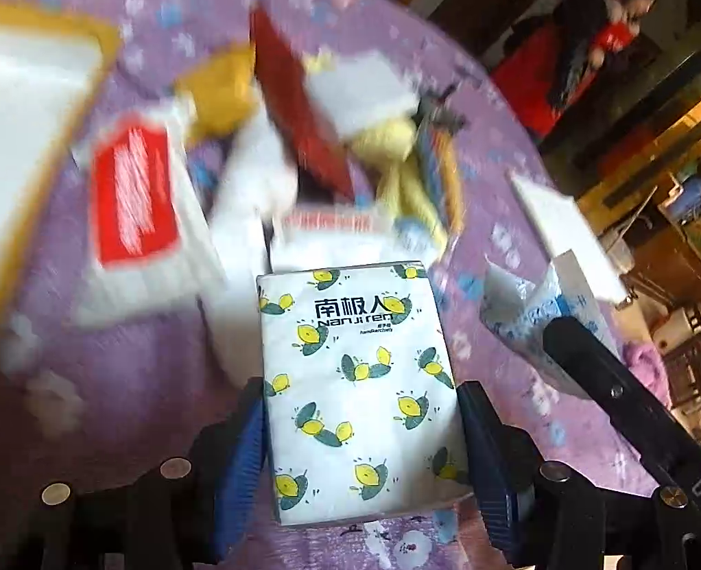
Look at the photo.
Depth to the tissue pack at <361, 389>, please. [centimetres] approx. 10.7 centimeters
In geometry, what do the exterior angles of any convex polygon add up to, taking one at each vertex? They always add up to 360 degrees.
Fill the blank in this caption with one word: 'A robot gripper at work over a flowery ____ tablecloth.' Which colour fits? Purple
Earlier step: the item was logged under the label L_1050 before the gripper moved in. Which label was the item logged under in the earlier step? L_1050
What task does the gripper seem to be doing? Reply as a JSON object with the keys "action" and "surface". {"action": "picking up or placing a pack", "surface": "cloth-covered table"}
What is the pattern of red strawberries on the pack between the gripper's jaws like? It's yellow lemons, not strawberries
